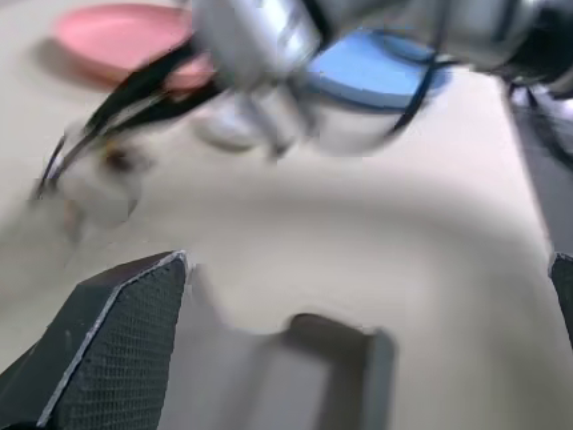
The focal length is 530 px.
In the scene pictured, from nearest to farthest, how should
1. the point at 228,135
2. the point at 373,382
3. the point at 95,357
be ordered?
the point at 95,357 → the point at 373,382 → the point at 228,135

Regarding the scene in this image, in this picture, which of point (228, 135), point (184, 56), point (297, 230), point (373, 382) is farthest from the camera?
point (228, 135)

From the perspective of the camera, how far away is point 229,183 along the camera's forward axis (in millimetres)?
390

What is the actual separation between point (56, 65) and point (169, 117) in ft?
0.912

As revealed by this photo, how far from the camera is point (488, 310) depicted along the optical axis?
31.6 centimetres

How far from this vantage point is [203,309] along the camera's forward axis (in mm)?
287

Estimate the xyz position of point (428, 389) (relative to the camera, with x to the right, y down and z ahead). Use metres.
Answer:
(0.072, 0.089, 0.262)

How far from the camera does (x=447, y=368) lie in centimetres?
27.4

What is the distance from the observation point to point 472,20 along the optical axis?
283 mm

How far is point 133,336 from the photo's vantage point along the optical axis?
78 millimetres

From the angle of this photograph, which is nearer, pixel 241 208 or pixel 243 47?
pixel 243 47

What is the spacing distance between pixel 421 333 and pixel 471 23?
6.90 inches

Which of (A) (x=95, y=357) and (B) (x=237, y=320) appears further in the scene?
(B) (x=237, y=320)

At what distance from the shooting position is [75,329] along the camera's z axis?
2.71 inches

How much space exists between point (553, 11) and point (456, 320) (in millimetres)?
186

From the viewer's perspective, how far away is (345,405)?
9.78 inches

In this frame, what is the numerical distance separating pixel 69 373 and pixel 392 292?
274 mm

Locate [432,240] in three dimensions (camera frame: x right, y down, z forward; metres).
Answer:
(0.104, 0.018, 0.369)

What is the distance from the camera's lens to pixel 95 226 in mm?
329

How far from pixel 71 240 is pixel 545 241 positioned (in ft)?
1.087

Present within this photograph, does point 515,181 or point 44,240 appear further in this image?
point 515,181

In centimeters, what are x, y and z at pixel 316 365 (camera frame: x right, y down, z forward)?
(1.5, 7.7, 26.6)

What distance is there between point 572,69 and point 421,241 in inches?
5.68
